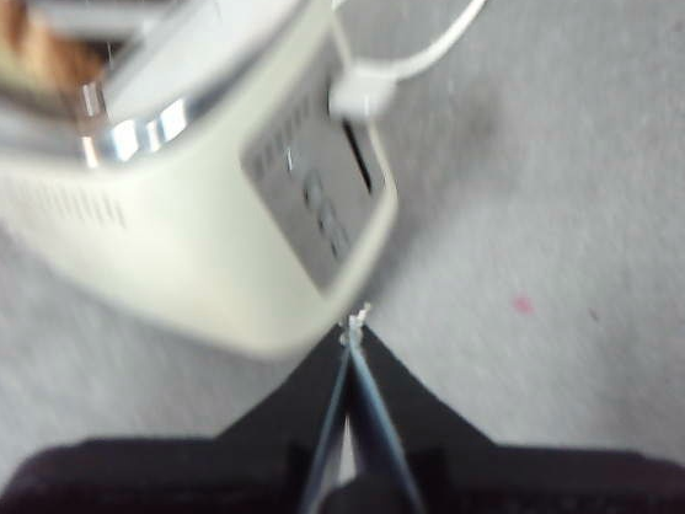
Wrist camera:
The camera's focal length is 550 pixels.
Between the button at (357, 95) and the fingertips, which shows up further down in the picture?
In the picture, the fingertips appear further down.
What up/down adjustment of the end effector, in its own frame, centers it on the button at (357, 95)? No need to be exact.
The up/down offset of the button at (357, 95) from the tool axis, in gripper coordinates, is 0.04 m up.
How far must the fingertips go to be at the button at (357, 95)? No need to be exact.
Measured at the fingertips, my distance to the button at (357, 95) is 0.15 m.
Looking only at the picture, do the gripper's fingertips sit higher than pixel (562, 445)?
Yes.
